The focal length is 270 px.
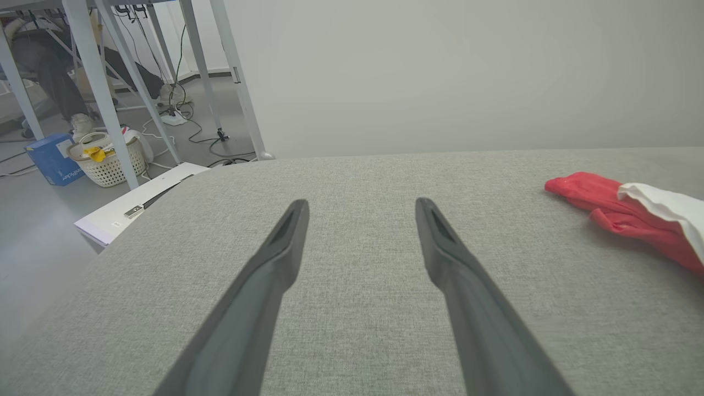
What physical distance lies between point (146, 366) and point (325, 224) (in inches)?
6.44

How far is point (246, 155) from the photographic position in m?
1.175

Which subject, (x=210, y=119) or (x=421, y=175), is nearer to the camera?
(x=421, y=175)

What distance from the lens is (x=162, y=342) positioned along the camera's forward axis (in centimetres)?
17.7

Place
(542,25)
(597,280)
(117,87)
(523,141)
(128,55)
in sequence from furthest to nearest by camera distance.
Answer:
(117,87) → (128,55) → (523,141) → (542,25) → (597,280)

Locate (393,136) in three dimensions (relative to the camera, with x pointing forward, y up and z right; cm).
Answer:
(58.5, 11.6, 9.4)

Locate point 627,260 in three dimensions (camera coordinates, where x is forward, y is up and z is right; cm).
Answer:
(19.4, -5.5, 21.2)

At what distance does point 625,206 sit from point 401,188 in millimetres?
188

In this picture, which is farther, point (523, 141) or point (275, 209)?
point (523, 141)

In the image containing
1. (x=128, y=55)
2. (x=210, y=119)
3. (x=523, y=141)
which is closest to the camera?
(x=523, y=141)

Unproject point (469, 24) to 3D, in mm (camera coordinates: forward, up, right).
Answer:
(447, 280, 202)

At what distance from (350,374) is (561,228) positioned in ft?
0.691

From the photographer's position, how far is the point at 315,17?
473 mm

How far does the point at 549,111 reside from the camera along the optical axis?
50.8 centimetres

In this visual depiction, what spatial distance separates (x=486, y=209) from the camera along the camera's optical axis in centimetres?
25.4

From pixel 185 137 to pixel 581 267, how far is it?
159.4 centimetres

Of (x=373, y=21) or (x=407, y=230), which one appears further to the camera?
(x=373, y=21)

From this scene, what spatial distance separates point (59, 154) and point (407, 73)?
1.370m

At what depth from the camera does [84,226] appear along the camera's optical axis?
0.581 metres

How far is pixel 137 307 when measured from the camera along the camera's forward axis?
202 millimetres

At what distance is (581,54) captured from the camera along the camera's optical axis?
0.446 metres

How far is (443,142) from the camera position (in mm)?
575
